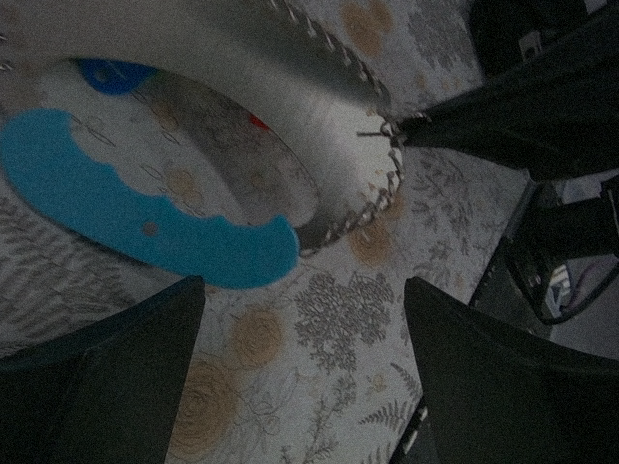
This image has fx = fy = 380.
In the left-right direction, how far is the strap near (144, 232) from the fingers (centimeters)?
left: 5.9
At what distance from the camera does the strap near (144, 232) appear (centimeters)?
14.1
